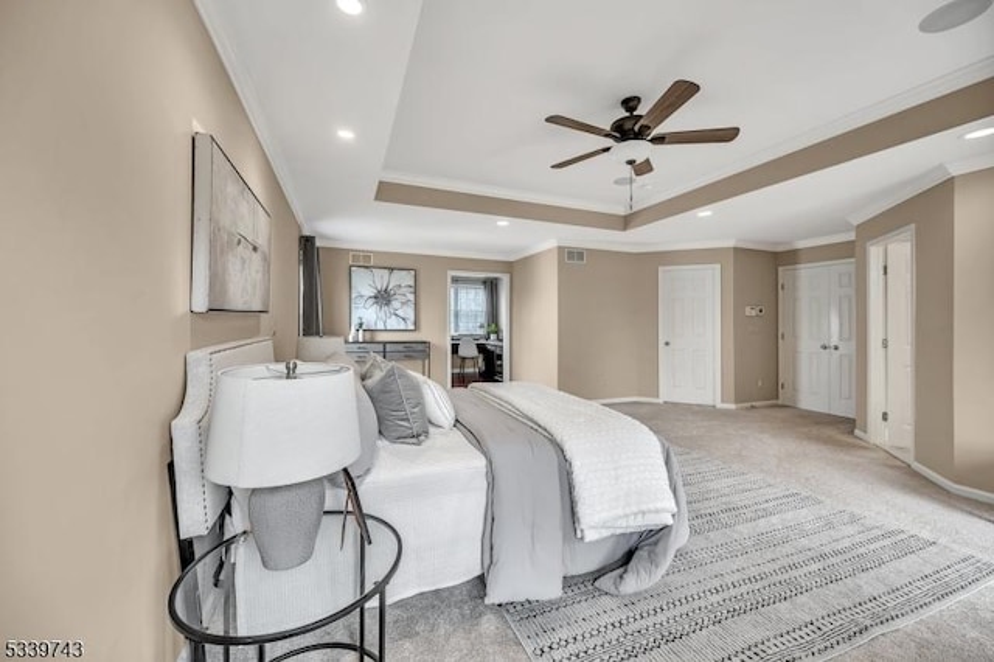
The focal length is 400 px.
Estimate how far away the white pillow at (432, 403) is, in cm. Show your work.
Edges: (409, 371), (452, 427)
Physical span: about 37.8 cm
Apparent span = sqrt((452 - 409)^2 + (427 - 371)^2) = 71 px
Distance from the camera = focal length * physical span / apparent span = 400 * 37.8 / 71 = 213.0 cm
